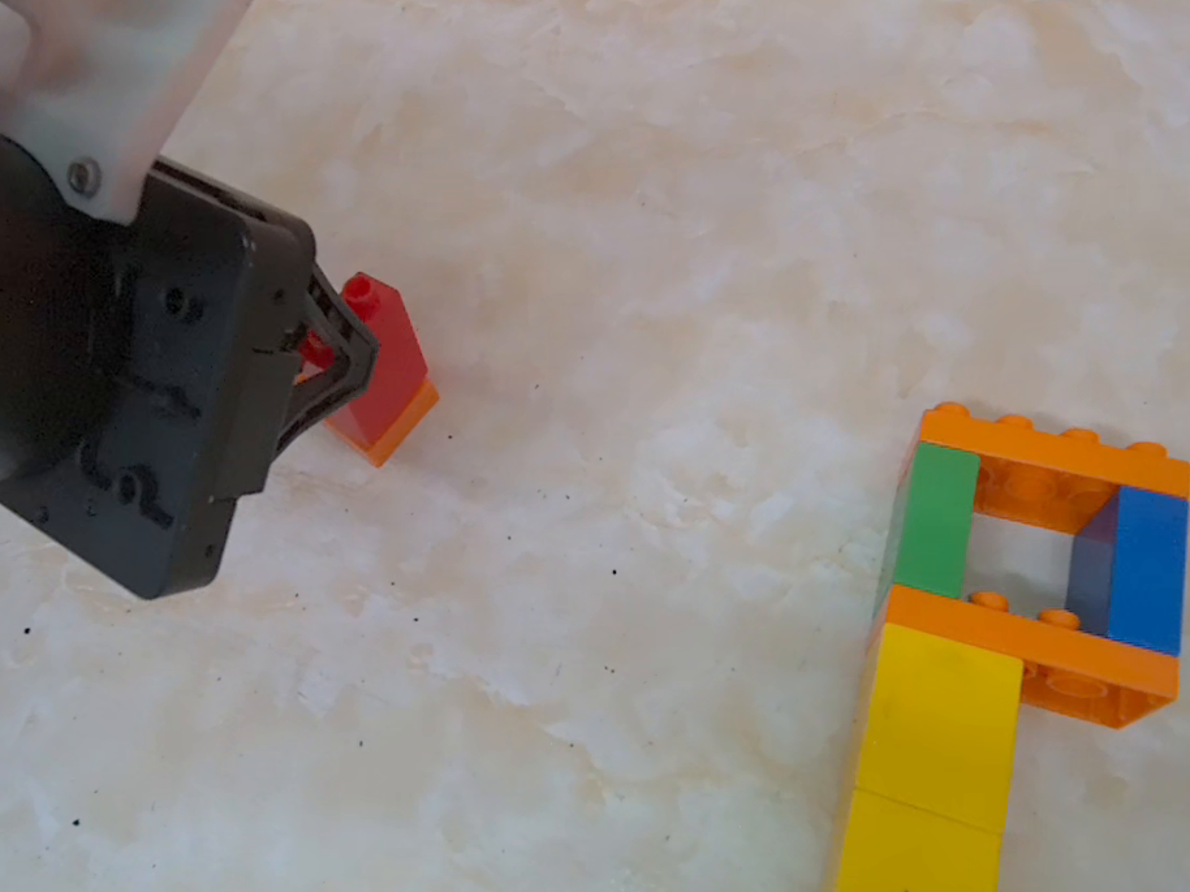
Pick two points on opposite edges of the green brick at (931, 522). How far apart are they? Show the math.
Actual size ≈ 3.8 cm
Edge pixels: (923, 590), (941, 447)
Size in the image = √((941 - 923)² + (590 - 447)²) = 144 px
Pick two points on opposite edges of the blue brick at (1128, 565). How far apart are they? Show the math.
Actual size ≈ 3.7 cm
Edge pixels: (1121, 641), (1136, 489)
Size in the image = √((1136 - 1121)² + (641 - 489)²) = 153 px
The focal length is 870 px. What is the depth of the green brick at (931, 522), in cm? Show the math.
Distance from the camera = focal length · actual size / size in the image = 870 · 3.8 / 144 = 23.0 cm
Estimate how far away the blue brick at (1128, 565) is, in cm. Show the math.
Distance from the camera = focal length · actual size / size in the image = 870 · 3.7 / 153 = 21.0 cm
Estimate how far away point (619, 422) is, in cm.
28.6
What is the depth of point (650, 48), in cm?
35.3
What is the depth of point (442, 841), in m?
0.24
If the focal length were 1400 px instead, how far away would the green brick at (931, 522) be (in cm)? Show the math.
Distance from the camera = focal length · actual size / size in the image = 1400 · 3.8 / 144 = 36.9 cm
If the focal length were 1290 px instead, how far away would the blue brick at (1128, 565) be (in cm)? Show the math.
Distance from the camera = focal length · actual size / size in the image = 1290 · 3.7 / 153 = 31.2 cm
